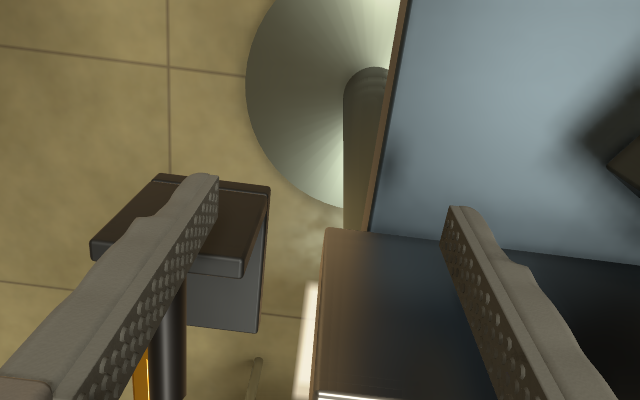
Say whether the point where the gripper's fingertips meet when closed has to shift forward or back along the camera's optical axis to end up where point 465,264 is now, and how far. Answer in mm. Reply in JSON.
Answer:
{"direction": "back", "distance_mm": 29}

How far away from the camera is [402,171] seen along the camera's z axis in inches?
8.26

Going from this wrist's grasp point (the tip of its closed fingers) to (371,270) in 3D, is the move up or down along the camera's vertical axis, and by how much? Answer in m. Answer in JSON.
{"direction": "down", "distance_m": 0.025}

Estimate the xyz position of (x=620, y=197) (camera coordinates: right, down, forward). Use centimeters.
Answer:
(13.5, -0.1, 21.0)

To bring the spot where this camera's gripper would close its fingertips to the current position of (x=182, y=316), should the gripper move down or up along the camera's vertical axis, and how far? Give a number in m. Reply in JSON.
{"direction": "down", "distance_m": 0.042}

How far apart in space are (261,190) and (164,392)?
0.333 feet

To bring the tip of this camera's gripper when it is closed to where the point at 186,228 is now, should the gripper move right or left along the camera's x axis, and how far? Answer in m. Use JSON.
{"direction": "left", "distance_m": 0.041}

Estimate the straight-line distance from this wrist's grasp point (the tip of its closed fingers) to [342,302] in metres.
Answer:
0.03

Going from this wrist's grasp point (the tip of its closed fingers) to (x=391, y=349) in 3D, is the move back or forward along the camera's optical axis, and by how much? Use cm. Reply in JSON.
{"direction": "back", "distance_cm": 1.9}

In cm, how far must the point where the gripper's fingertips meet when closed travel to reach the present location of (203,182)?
4.6

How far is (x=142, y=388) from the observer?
29.2cm

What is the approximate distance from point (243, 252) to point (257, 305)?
90 mm

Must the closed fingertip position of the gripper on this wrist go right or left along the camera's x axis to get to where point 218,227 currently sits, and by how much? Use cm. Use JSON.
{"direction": "left", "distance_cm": 4.7}

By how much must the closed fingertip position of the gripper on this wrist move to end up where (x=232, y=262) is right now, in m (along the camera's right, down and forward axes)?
(-0.037, 0.020, 0.010)

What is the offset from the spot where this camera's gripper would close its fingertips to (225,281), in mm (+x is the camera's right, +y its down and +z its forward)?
(-56, 41, 89)

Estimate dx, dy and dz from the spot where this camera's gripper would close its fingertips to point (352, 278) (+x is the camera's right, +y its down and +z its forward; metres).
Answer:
(0.009, 0.027, 0.015)

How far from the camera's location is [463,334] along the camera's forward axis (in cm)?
16.0

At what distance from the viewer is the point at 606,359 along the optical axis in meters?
0.16

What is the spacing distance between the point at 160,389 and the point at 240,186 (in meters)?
0.10

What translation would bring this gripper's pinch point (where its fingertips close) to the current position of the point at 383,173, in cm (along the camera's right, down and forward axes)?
(2.4, -1.6, 4.2)
